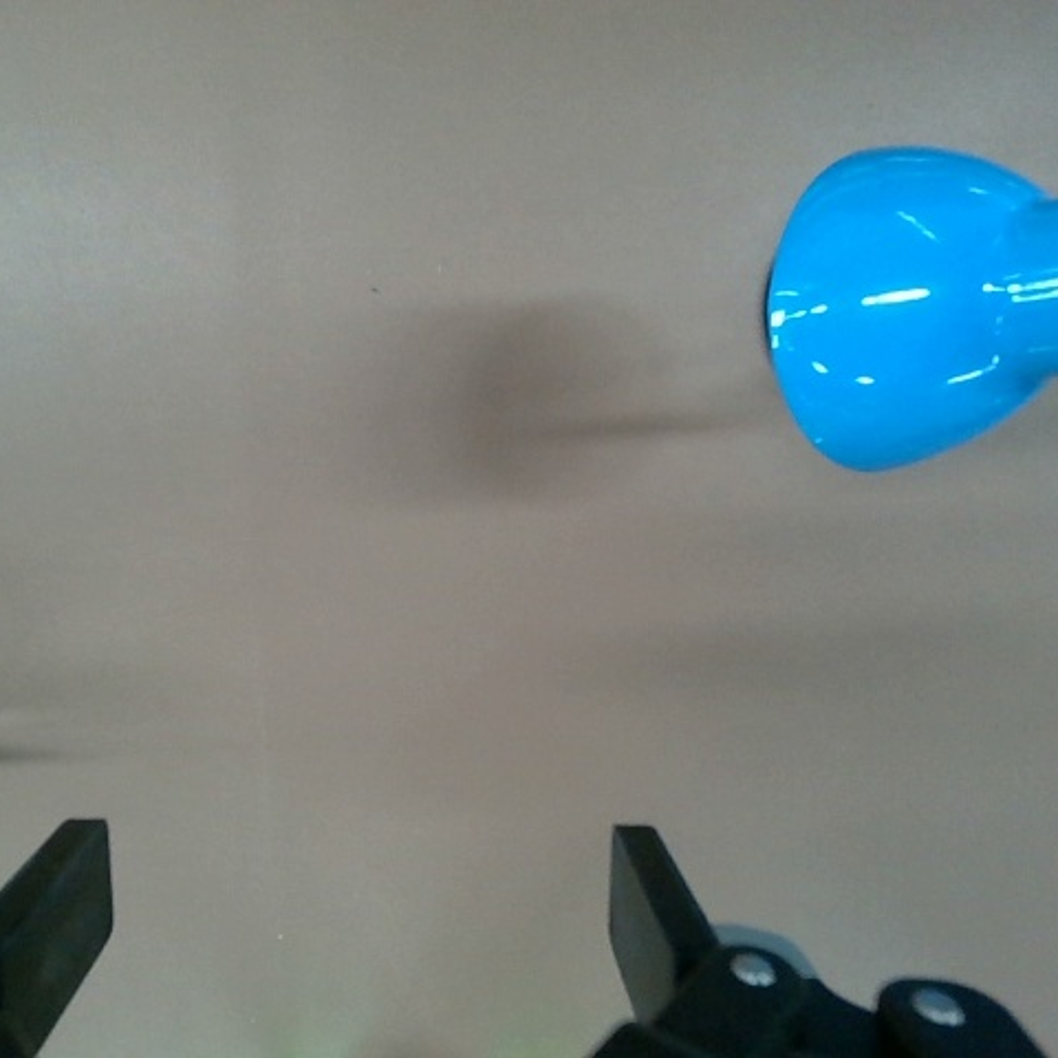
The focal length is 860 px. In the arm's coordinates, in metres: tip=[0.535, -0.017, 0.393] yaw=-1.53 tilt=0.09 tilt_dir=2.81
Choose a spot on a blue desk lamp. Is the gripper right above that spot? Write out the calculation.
Blue desk lamp: pixel (935, 287)
Where the gripper would land: (420, 504)
Offset right in the picture ≈ 0.171 m
Offset up in the picture ≈ 0.111 m
Picture right, in the arm's axes = (cos(yaw), sin(yaw)) = (cos(-1.53), sin(-1.53)) = (0.041, -0.999)
Picture up, in the arm's axes = (-sin(yaw), cos(yaw)) = (0.999, 0.041)
Move = offset right × picture right + offset up × picture up = 0.171 × (0.041, -0.999) + 0.111 × (0.999, 0.041) = (0.118, -0.166) m
New position = tip + move = (0.535, -0.017) + (0.118, -0.166) = (0.653, -0.183) m
Length of the move = √(0.118² + (-0.166)²) = 0.204 m
Lined up (within 0.02 m)? 0.204 ≥ 0.02, so no
